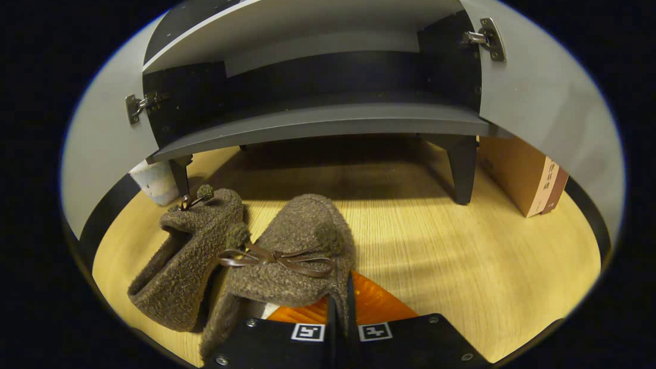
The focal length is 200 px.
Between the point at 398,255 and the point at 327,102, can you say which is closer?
the point at 398,255

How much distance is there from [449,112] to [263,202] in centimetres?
26.9

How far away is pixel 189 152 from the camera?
186 millimetres

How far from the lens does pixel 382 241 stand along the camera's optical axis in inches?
7.21

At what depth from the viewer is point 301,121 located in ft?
0.539

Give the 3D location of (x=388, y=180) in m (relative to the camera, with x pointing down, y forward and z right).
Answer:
(-0.007, 0.271, 0.090)

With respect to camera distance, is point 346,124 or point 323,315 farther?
point 346,124

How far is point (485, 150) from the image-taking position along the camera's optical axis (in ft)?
0.827

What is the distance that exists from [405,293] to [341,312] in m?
0.080

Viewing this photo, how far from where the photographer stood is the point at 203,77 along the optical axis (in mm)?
297

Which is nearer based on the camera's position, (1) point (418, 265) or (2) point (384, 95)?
(1) point (418, 265)

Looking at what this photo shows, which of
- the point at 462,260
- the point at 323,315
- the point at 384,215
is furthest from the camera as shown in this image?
the point at 384,215

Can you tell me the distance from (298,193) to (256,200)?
2.53 inches

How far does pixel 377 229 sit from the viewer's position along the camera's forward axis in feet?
0.647

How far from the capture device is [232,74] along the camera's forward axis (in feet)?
1.201

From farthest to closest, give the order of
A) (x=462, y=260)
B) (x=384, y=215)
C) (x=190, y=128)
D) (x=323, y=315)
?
(x=190, y=128) → (x=384, y=215) → (x=462, y=260) → (x=323, y=315)

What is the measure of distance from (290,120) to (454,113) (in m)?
0.172

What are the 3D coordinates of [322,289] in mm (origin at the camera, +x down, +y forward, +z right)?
(69, 95, -4)

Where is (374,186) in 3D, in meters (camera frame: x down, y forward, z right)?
(0.003, 0.264, 0.066)

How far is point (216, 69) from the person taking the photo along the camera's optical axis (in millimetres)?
330

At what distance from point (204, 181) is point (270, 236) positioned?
31.1 centimetres

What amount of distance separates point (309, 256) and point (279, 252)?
0.020 metres

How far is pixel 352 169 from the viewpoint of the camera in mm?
307
